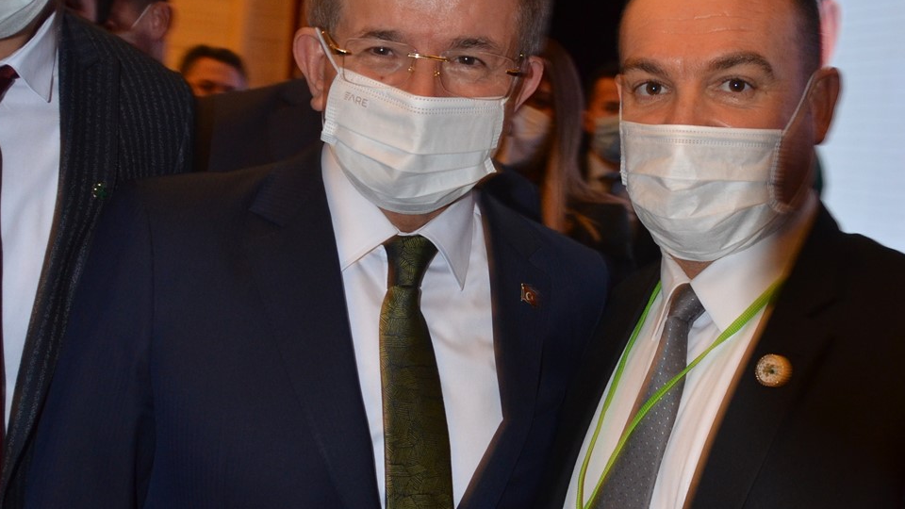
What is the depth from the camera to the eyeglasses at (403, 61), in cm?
95.2
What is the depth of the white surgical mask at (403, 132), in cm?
93.6
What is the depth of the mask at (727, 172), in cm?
91.5
